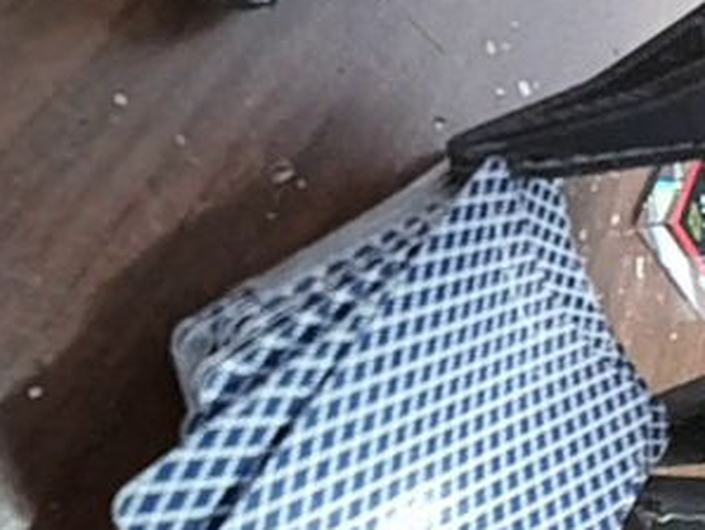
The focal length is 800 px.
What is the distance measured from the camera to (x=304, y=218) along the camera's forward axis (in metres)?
0.124

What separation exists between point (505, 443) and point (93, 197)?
0.067 metres

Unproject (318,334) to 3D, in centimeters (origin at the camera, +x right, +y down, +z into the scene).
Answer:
(-0.4, 0.8, 9.6)

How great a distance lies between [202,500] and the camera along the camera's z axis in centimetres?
8.4

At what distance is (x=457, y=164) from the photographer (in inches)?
5.02

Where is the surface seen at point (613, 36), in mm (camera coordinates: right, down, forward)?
(82, -71, 233)

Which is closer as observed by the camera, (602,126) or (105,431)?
(105,431)

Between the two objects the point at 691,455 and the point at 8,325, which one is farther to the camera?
the point at 691,455

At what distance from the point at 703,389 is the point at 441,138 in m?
0.084

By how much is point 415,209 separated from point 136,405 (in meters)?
0.051

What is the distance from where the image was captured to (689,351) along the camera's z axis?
259 millimetres

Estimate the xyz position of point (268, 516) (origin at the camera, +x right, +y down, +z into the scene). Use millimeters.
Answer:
(-9, 29, 87)

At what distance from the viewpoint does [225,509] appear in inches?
3.36

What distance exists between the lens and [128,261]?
99mm

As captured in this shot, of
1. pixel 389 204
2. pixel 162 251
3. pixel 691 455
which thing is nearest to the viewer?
pixel 162 251

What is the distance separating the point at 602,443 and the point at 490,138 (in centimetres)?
5.3

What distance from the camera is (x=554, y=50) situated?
0.199 metres

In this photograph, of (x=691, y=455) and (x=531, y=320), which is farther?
(x=691, y=455)

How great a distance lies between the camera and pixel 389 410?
10.1 cm

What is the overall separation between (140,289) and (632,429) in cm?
8.7

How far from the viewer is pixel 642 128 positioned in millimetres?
113

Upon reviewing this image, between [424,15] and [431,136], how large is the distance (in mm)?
26

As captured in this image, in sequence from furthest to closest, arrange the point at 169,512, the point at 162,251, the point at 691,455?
1. the point at 691,455
2. the point at 162,251
3. the point at 169,512
